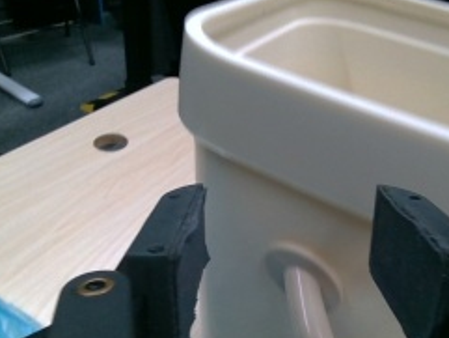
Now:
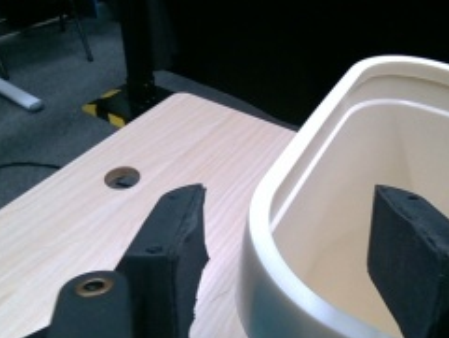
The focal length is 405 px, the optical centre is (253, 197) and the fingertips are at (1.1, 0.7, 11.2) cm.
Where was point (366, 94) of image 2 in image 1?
[306, 12]
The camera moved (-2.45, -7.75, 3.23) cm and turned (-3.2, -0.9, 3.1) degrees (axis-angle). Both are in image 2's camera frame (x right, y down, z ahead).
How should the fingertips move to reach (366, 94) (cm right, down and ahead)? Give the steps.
Match in image 1: (306, 12)
Lens distortion: small
Corrected for the turn = (306, 12) rotated by (3.2, 0.9, -3.1) degrees = (303, -19)
Shift in y = -19 - 94 = -113 px
Pixels from centre = -19 - 197 = -216 px
Depth = (focal length * move down - pixels from centre * move ahead) / shift = (405 * (-7.75) - (-216) * 3.23) / (-113) = (-3138.75 - (-697.68)) / (-113) = -2441.07 / (-113) = 21.6 cm
Right of the camera = (x - centre x) * depth / focal length = (366 - 253) * 21.6 / 405 = 6.0 cm
Down from the camera = (y - centre y) * depth / focal length = (94 - 197) * 21.6 / 405 = -5.5 cm
From the fingertips = (right, down, depth) - fingertips = (6.0, -5.5, 21.6) - (1.1, 0.7, 11.2) = (4.9, -6.2, 10.4) cm
Would closing now pinch that exact spot? no
